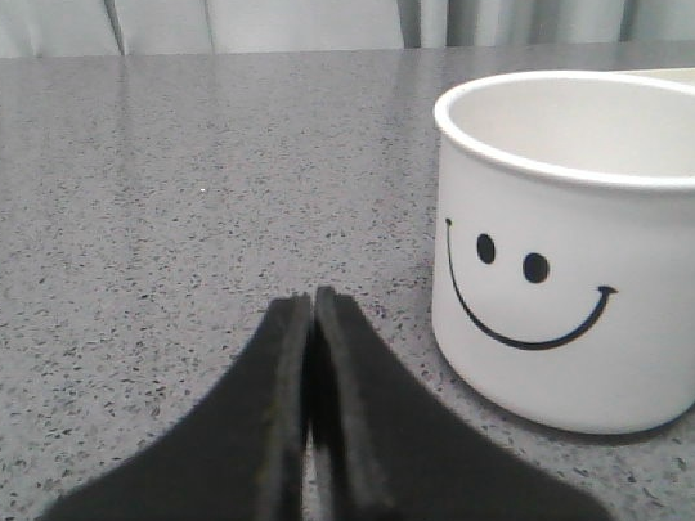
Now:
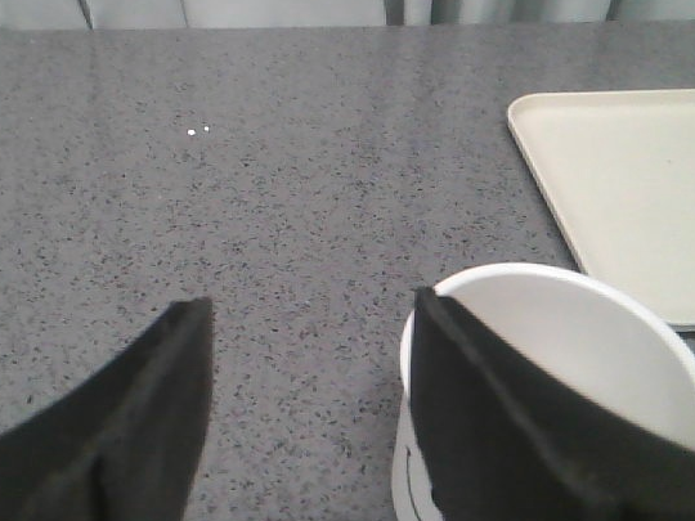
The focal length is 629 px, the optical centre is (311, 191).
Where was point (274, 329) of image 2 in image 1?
[299, 232]
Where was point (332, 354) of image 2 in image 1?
[361, 247]
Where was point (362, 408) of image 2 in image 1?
[395, 284]
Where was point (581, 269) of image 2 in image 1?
hidden
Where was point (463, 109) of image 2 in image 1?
hidden
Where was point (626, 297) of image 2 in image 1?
[673, 84]
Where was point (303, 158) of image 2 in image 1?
[326, 124]
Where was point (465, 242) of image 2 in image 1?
hidden
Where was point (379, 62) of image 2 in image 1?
[399, 67]
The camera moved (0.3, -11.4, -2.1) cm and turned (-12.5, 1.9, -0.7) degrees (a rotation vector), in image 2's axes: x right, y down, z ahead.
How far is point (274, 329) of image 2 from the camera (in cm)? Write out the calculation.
In image 1: (299, 232)
Lens distortion: small
With the camera's turn undone = (299, 232) rotated by (12.5, -1.9, 0.7) degrees = (278, 94)
Disparity in y = 94 - 329 = -235 px
Pixels from centre = 94 - 191 = -97 px
Depth = (focal length * move down - pixels from centre * move ahead) / disparity = (629 * (-11.4) - (-97) * (-2.1)) / (-235) = (-7170.6 - 203.7) / (-235) = -7374.3 / (-235) = 31.4 cm
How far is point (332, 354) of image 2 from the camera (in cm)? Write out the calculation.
In image 1: (361, 247)
Lens distortion: small
With the camera's turn undone = (361, 247) rotated by (12.5, -1.9, 0.7) degrees = (340, 110)
Disparity in y = 110 - 354 = -244 px
Pixels from centre = 110 - 191 = -81 px
Depth = (focal length * move down - pixels from centre * move ahead) / disparity = (629 * (-11.4) - (-81) * (-2.1)) / (-244) = (-7170.6 - 170.1) / (-244) = -7340.7 / (-244) = 30.1 cm
